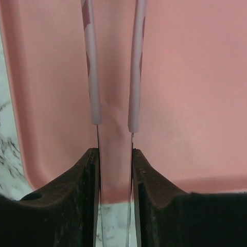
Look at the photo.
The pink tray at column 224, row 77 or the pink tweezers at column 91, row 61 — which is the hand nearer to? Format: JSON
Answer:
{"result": "pink tweezers"}
